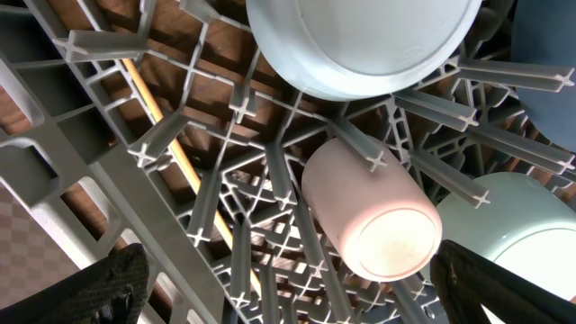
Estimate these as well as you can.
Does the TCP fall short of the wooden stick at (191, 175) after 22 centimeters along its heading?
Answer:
No.
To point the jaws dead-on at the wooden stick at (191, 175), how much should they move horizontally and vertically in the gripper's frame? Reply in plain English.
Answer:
The in-plane displacement from the gripper axis to the wooden stick at (191, 175) amounts to 7.4 centimeters left and 3.3 centimeters down.
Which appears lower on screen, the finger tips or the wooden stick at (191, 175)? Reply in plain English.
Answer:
In the image, the finger tips appear lower than the wooden stick at (191, 175).
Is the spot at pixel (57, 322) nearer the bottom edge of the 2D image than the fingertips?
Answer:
Yes.
